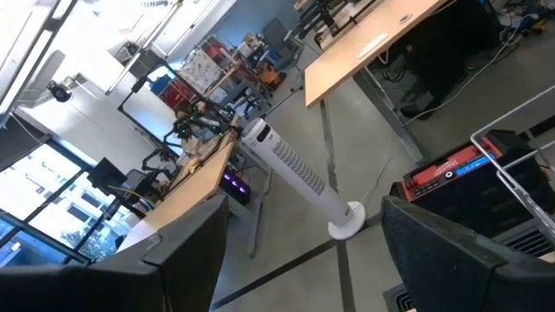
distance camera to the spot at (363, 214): 183.1 cm
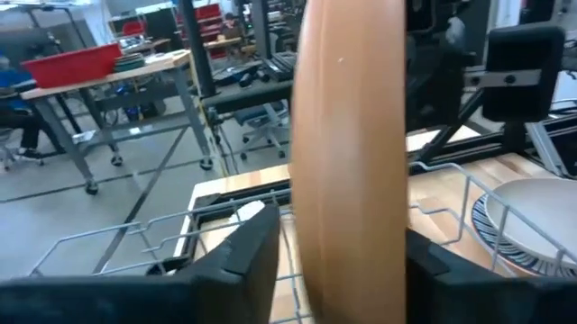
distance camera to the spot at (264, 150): 278.9 cm
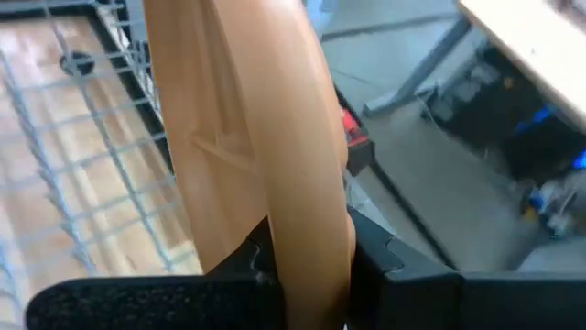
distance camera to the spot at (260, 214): 14.3 cm
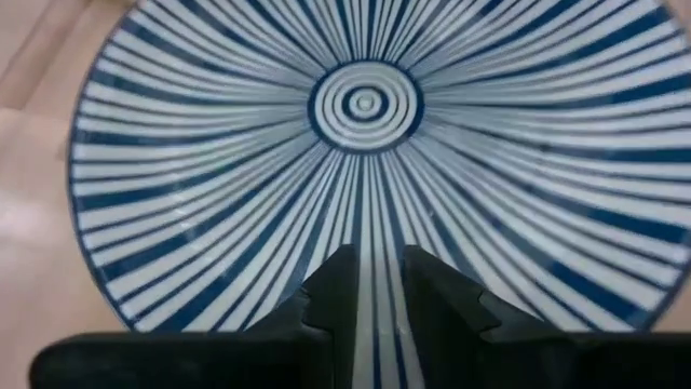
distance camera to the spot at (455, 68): 14.4 cm
